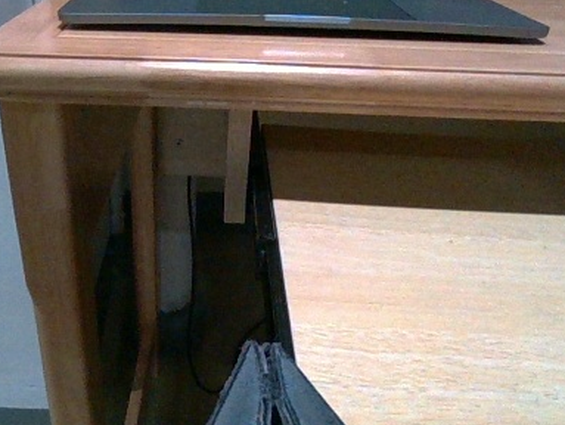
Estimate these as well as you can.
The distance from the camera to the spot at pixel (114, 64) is 11.9 in.
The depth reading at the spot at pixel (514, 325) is 10.7 in.
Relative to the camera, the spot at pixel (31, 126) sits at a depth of 12.9 in.
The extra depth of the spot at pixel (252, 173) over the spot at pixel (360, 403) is 6.1 in.
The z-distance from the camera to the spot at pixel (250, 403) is 3.2 in.
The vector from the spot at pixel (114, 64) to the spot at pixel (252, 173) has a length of 4.4 in.
